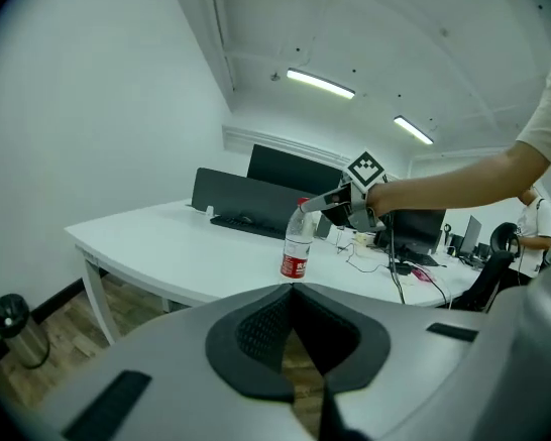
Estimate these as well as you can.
Find the distance between the spot at [154, 178] and the camera.
A) 138 cm
B) 68 cm
A) 138 cm
Find the distance between the spot at [372, 189] and the camera.
A) 10 cm
B) 26 cm
C) 42 cm
D) 16 cm
B) 26 cm
Find the distance between the spot at [272, 132] and the camera.
A) 147 cm
B) 313 cm
C) 1422 cm
D) 667 cm
B) 313 cm
Find the distance between the spot at [195, 247] and the camera.
A) 21 cm
B) 46 cm
B) 46 cm
Find the distance between the spot at [186, 149] and the camera.
A) 183 cm
B) 127 cm
C) 61 cm
D) 88 cm
A) 183 cm
Find the distance between the spot at [391, 286] and the camera.
A) 22 cm
B) 45 cm
B) 45 cm
In this picture, how far from the camera is the spot at [304, 181]?
A) 93 cm
B) 31 cm
C) 65 cm
D) 45 cm
A) 93 cm
